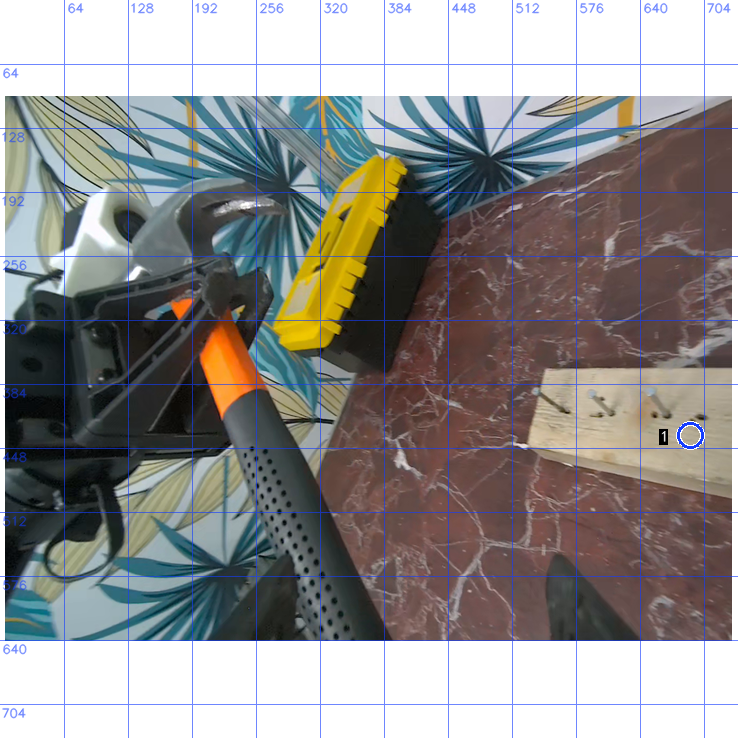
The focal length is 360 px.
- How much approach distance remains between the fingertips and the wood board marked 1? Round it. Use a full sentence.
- The remaining forward travel before the fingers are even with the wood board marked 1 is 6 inches.
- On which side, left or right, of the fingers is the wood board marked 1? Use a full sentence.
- To grasp the wood board marked 1, the jaws have to slide right.
